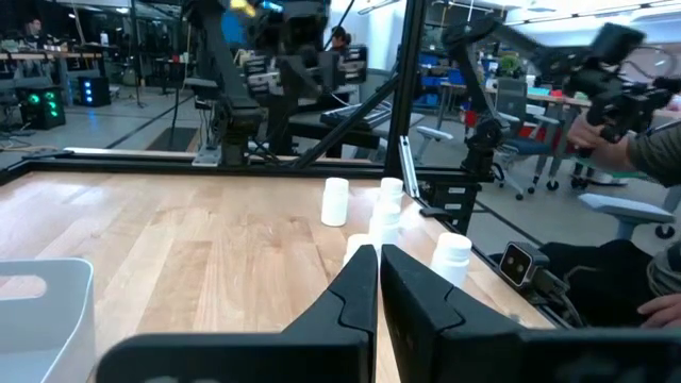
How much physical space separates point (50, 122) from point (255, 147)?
156.19 inches

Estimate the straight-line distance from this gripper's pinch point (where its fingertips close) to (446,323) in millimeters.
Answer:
51

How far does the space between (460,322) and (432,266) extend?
34.9cm

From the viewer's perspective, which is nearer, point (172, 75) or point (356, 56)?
point (356, 56)

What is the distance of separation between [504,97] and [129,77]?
14.363ft

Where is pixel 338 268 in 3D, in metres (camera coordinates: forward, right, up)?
(0.434, -0.006, -0.092)

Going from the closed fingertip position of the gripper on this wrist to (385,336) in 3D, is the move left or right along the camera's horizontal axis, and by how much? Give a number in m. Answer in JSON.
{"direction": "right", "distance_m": 0.031}

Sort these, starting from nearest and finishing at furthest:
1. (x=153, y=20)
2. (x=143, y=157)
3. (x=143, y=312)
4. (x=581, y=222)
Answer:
(x=143, y=312) → (x=143, y=157) → (x=581, y=222) → (x=153, y=20)

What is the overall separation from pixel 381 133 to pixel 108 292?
0.83m

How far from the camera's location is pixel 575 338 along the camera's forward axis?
0.04 m

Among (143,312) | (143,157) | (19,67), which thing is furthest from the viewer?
(19,67)

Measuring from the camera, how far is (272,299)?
0.36 metres

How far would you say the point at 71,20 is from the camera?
3.93m

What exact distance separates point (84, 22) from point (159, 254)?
5.00 metres

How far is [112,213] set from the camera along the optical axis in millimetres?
512

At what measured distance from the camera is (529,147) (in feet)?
10.66

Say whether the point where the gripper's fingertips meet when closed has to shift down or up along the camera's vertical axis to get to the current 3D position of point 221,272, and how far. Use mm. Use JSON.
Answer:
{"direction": "down", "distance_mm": 72}

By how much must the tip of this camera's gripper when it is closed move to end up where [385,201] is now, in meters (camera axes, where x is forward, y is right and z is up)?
(0.347, 0.046, 0.011)

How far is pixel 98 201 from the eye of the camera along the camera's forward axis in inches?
21.31

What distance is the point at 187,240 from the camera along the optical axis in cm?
45.8

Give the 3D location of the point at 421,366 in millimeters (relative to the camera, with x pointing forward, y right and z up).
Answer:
(69, 16, -34)

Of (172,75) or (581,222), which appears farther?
(172,75)

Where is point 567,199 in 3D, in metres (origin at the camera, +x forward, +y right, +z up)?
(3.351, 2.198, -0.040)

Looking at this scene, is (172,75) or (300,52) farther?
(172,75)

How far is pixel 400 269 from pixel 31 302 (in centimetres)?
31.4

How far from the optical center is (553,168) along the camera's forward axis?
3490mm

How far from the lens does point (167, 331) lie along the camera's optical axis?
12.18 inches
